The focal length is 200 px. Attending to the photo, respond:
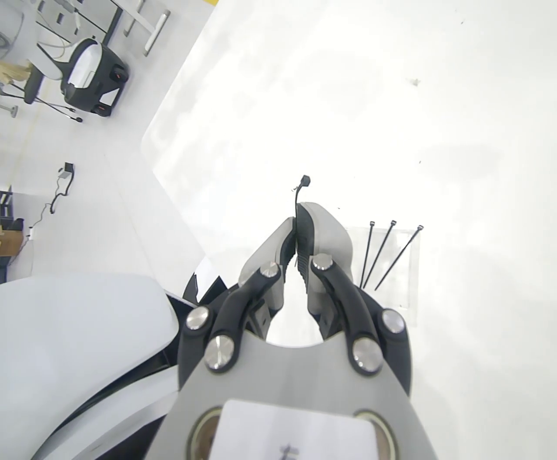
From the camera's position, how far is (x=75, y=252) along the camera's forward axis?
7.089 ft

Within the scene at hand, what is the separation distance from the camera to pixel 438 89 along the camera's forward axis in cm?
23.6

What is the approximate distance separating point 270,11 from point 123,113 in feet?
8.482

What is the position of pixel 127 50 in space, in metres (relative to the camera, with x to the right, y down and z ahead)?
(-1.901, -1.866, 2.198)

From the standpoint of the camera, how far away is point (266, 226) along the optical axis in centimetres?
31.9

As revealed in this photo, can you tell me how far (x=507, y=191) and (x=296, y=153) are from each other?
0.253 meters

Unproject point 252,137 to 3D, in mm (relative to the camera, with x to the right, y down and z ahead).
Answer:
(-79, -143, 356)

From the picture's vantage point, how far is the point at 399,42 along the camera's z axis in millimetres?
263

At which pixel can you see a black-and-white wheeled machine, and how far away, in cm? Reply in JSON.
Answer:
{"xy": [92, 79], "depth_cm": 190.1}

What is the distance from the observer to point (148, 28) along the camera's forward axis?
1931 millimetres

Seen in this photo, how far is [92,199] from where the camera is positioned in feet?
7.152

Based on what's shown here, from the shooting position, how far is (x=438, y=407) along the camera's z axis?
19.8 centimetres

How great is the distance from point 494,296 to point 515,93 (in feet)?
0.697

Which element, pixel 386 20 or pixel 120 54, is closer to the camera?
pixel 386 20

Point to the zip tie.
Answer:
(305, 180)

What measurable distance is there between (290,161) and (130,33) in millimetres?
3337

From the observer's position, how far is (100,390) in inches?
9.29

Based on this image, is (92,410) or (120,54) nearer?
(92,410)

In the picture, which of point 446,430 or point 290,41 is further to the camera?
point 290,41

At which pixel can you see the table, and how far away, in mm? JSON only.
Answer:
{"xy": [370, 87], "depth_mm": 273}
